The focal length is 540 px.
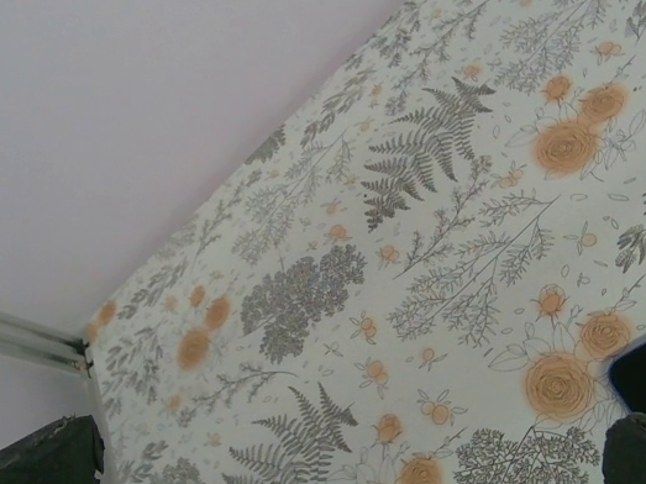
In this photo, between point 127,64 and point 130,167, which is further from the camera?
point 130,167

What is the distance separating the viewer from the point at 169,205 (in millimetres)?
589

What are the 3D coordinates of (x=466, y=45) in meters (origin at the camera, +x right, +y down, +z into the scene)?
(0.130, -0.178, 0.481)

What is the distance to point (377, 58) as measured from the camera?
540mm

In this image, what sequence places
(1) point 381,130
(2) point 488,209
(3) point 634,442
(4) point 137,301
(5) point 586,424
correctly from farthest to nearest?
(4) point 137,301 → (1) point 381,130 → (2) point 488,209 → (5) point 586,424 → (3) point 634,442

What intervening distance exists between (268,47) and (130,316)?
12.49 inches

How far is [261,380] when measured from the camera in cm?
44.5

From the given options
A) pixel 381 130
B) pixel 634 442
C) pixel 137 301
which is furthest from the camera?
pixel 137 301

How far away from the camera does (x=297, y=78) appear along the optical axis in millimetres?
562

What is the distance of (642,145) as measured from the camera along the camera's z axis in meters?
0.352

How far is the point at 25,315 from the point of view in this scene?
1.955 ft

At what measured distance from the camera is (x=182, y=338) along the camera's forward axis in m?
0.521

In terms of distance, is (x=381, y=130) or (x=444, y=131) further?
(x=381, y=130)

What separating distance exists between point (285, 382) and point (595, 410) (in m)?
0.229

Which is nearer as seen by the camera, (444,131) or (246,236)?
(444,131)

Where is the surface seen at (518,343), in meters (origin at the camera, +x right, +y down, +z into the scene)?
(0.127, 0.066, 0.341)

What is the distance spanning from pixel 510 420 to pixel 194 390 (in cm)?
28.3

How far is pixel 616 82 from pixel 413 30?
0.214 meters

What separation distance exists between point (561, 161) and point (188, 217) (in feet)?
1.298

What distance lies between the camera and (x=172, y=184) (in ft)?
1.886

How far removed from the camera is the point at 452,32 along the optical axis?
497 mm

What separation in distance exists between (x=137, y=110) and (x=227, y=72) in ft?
0.303

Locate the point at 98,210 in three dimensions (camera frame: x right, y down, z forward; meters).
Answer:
(-0.230, -0.032, 0.553)
